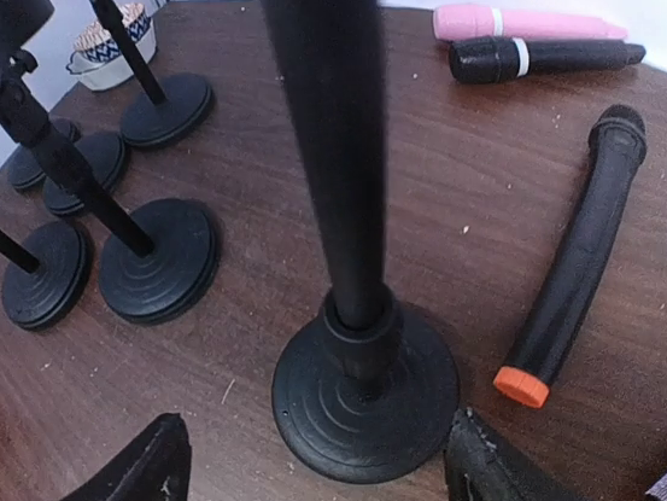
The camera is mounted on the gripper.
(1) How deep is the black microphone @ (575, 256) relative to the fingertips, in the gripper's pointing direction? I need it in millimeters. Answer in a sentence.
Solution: Along where the gripper points, the separation between its tips and the black microphone @ (575, 256) is 125 millimeters.
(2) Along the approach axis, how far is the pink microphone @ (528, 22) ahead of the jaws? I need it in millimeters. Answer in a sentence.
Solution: The axial distance from the jaws to the pink microphone @ (528, 22) is 346 millimeters.
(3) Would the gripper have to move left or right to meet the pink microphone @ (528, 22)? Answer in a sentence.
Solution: The side of the gripper that the pink microphone @ (528, 22) is on is the right.
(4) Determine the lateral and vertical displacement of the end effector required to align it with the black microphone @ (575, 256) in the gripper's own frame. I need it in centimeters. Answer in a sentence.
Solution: Move the gripper 16.1 centimeters to the right and 2.1 centimeters down.
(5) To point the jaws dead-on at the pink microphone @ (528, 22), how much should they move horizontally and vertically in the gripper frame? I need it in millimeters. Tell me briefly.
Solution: You'd move 228 millimeters to the right and 133 millimeters up.
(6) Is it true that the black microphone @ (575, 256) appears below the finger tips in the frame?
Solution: No.
